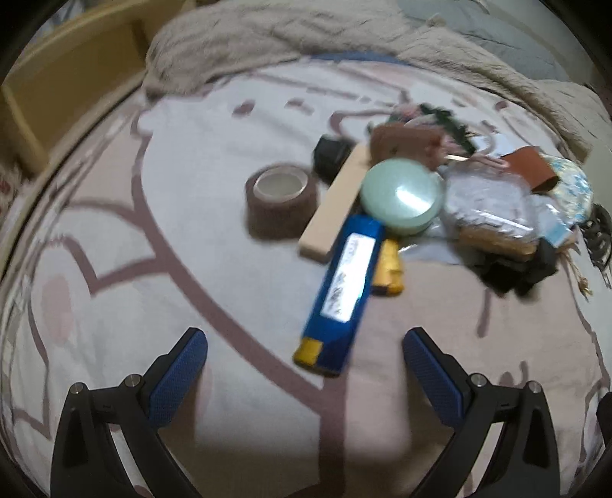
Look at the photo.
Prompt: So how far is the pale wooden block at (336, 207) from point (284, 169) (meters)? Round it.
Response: 0.04 meters

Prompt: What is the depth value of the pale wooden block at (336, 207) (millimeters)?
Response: 132 millimeters

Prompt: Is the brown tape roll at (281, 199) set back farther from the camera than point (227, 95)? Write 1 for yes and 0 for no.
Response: 0

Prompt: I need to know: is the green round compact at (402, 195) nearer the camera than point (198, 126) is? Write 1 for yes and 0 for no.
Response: 1

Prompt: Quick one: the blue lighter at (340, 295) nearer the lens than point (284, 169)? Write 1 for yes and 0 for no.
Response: 1

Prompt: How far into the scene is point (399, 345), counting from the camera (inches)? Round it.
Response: 4 inches

